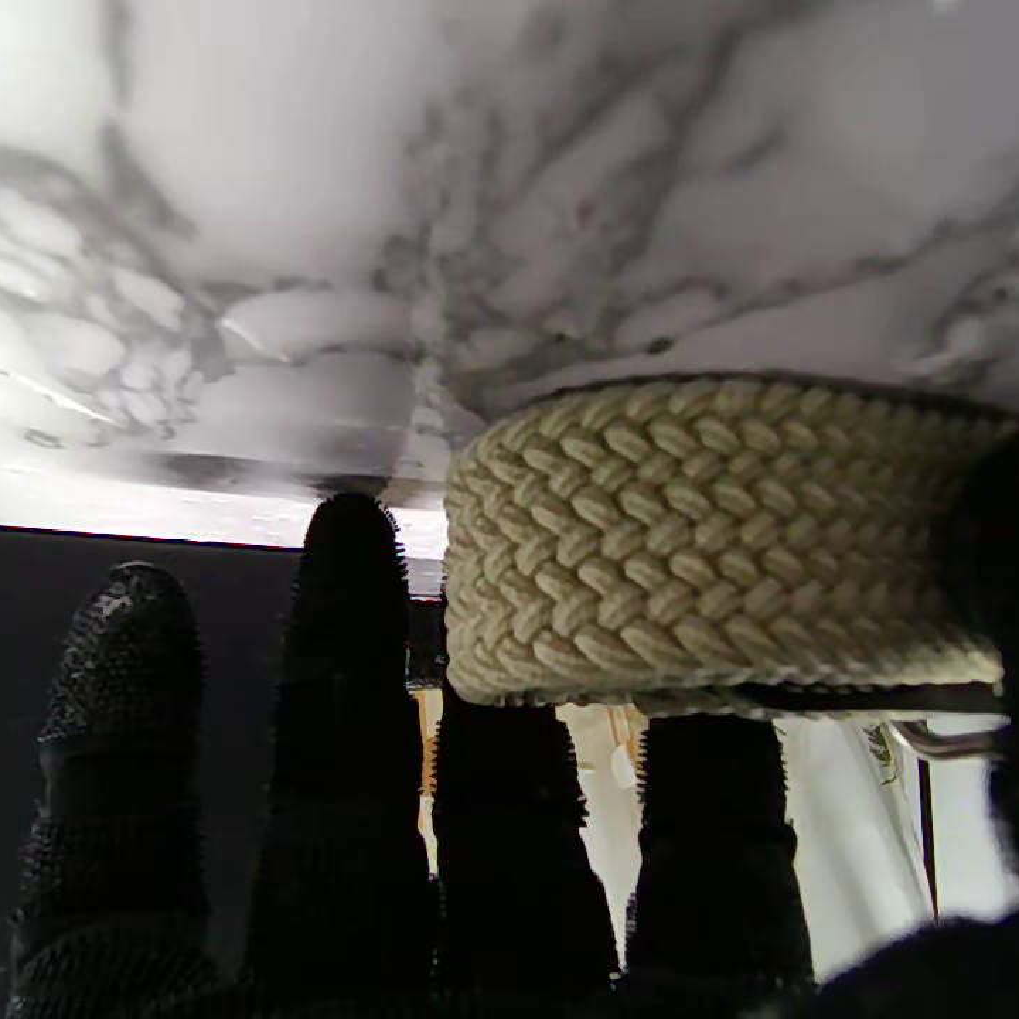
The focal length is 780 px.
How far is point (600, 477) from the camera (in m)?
0.079
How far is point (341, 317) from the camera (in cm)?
7.4
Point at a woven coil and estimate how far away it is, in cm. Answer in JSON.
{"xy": [689, 518], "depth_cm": 7.5}
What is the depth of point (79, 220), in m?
0.058
